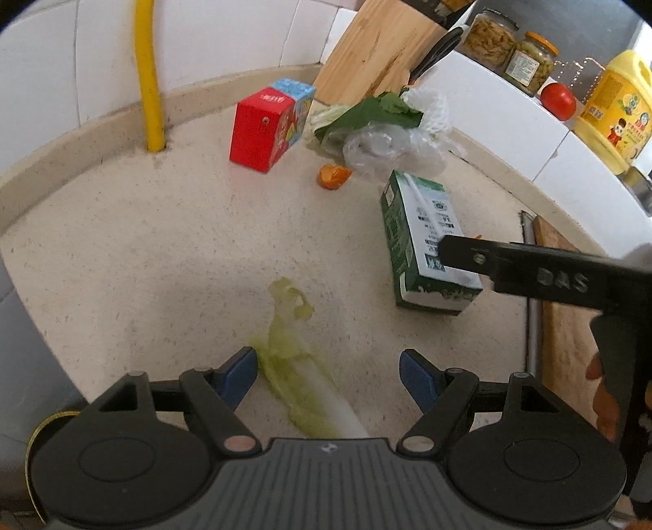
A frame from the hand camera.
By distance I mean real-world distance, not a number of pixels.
Distance, the spot at [285, 442] to the spot at [272, 250]? No need to be exact.
Answer:
about 0.17 metres
I'm trying to figure out how much farther back the spot at [161, 104] is than the spot at [272, 250]. Any idea? No need to be exact.
Answer:
about 0.03 metres
How far is the spot at [511, 87] from me, looking through this camera? No need to be exact.
Answer:
about 0.36 metres
Depth of the spot at [136, 279] from the viewer? No need to be exact.
Answer:
about 0.17 metres
Ranking the spot at [285, 442] and the spot at [403, 237] by distance from the camera, which comes out farther?
Answer:
the spot at [403, 237]
I want to know how far the spot at [300, 350] is from the camera. No need to be exact.
Answer:
about 0.18 metres
Determine the distance from the spot at [161, 104] to the spot at [136, 279]. No need to be exact.
Answer:
about 0.22 metres
